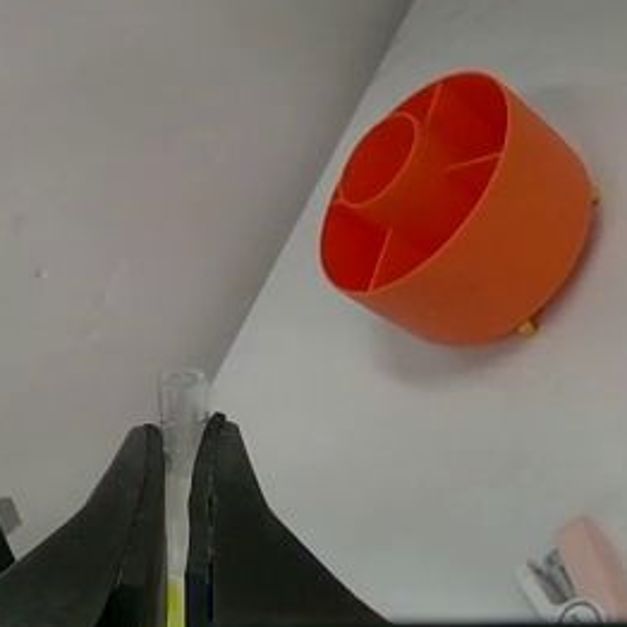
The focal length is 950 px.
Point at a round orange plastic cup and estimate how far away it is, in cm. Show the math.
Pixel: (455, 221)
Endpoints: (371, 309), (546, 125)
Apparent size = √((546 − 371)² + (309 − 125)²) = 254 px
Actual size ≈ 13.7 cm
Depth = focal length × actual size ÷ apparent size = 950 × 13.7 ÷ 254 = 51.2 cm
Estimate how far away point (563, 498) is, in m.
0.472
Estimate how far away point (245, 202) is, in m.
0.856
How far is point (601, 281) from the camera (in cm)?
52.0
